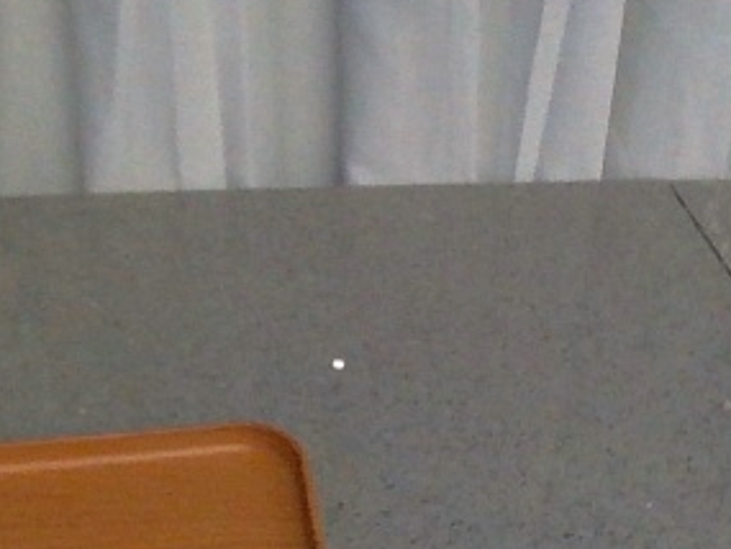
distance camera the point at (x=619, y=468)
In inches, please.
about 18.5 in
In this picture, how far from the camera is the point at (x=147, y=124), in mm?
about 692 mm
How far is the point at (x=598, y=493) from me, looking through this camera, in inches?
about 18.0 in
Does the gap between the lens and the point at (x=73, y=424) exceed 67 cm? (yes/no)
no
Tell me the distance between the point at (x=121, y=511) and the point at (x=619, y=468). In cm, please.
about 22.6 cm
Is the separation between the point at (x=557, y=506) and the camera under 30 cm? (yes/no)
no
